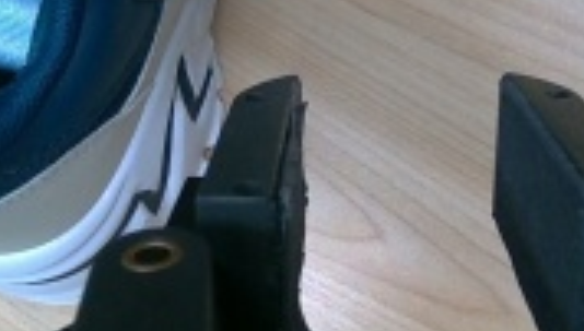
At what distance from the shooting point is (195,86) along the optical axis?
0.193 meters

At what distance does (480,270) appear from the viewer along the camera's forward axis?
195mm

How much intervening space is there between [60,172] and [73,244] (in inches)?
1.23

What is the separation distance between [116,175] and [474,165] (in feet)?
0.308

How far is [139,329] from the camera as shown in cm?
6.4

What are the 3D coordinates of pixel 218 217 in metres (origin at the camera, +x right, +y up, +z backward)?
(-0.008, -0.005, -0.077)

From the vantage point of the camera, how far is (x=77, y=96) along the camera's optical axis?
0.141 meters

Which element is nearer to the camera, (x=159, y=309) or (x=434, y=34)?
(x=159, y=309)

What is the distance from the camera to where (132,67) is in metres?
0.154

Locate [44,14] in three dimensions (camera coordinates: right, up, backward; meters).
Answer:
(-0.049, 0.030, -0.142)

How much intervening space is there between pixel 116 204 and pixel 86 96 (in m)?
0.044

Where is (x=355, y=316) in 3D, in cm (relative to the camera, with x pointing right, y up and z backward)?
(1.8, -4.1, -20.3)

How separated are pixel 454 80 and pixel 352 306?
69 millimetres

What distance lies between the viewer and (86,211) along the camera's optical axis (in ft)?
0.572

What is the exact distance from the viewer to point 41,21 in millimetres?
146

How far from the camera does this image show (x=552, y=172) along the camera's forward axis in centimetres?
8.1

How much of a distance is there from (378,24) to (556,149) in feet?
0.409

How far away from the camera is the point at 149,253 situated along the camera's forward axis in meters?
0.075

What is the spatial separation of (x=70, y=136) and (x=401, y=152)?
9.2cm

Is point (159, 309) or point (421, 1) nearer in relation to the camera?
point (159, 309)

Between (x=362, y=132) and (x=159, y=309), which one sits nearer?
(x=159, y=309)
